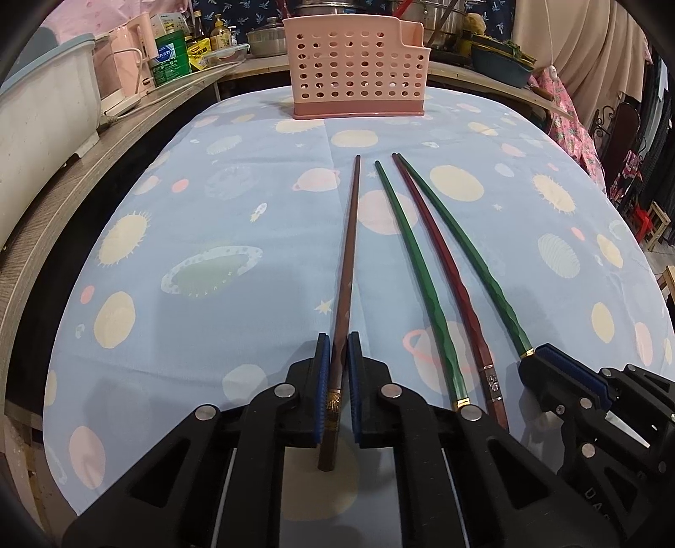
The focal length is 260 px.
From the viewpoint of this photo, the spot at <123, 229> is 189 mm away.
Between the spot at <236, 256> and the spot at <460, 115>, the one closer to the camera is the spot at <236, 256>.
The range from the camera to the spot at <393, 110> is 298 mm.
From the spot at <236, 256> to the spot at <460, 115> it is 381 mm.
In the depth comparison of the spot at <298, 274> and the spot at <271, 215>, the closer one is the spot at <298, 274>.
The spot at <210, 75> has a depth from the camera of 330 mm.
